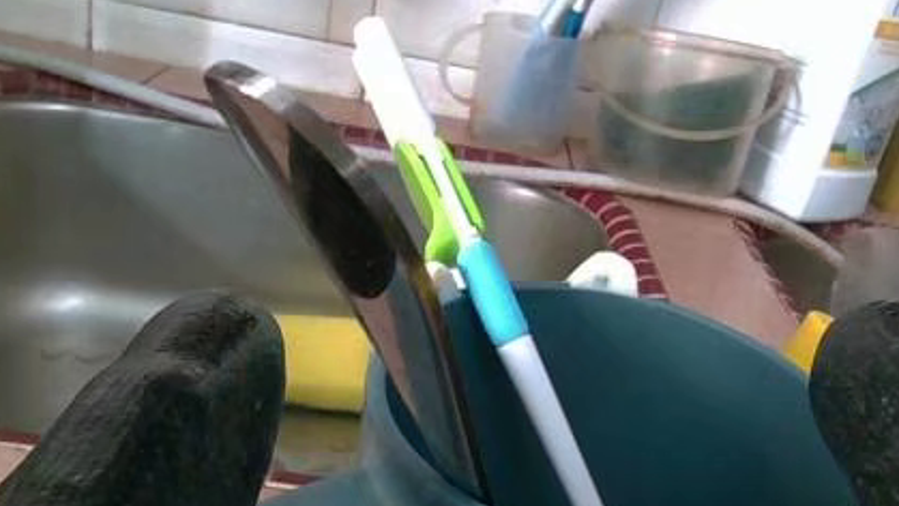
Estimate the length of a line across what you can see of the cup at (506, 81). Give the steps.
Actual size ~ 8.3 cm
Opposite edges: (495, 144), (518, 14)
Size in the image = sqrt((518 - 495)**2 + (144 - 14)**2) = 132 px
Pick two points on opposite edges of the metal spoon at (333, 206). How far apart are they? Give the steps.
Actual size ~ 6.0 cm
Opposite edges: (251, 69), (471, 433)
Size in the image = sqrt((471 - 251)**2 + (433 - 69)**2) = 425 px
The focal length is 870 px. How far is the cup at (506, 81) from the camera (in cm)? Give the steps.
Depth = focal length * actual size / size in the image = 870 * 8.3 / 132 = 54.7 cm
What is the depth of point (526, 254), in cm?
54.0
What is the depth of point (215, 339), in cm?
8.8
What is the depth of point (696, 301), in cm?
41.3
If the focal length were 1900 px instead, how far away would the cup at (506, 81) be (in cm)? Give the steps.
Depth = focal length * actual size / size in the image = 1900 * 8.3 / 132 = 119.5 cm
